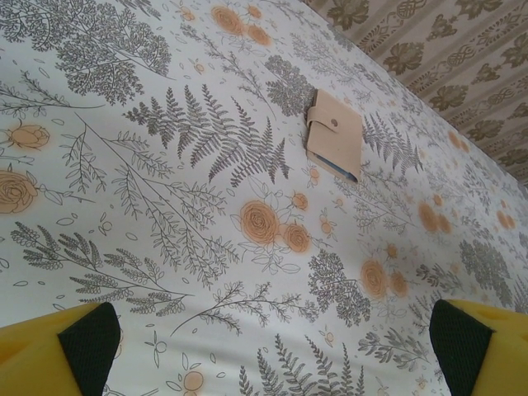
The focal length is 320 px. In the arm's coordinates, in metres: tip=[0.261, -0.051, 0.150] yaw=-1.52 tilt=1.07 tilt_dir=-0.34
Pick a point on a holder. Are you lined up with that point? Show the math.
Holder: at (337, 136)
Where the gripper would land, going straight down: (142, 345)
Offset right in the picture: about 0.179 m
Offset up in the picture: about 0.227 m
Picture right, in the arm's axes = (cos(yaw), sin(yaw)) = (cos(-1.52), sin(-1.52)) = (0.051, -0.999)
Picture up, in the arm's axes = (-sin(yaw), cos(yaw)) = (0.999, 0.051)
Move = offset right * picture right + offset up * picture up = 0.179 * (0.051, -0.999) + 0.227 * (0.999, 0.051) = (0.236, -0.167) m
Goal = tip + move = (0.261, -0.051) + (0.236, -0.167) = (0.497, -0.218) m
Distance to move = sqrt(0.236^2 + (-0.167)^2) = 0.289 m
Lined up (within 0.02 m)? 0.289 >= 0.02, so no
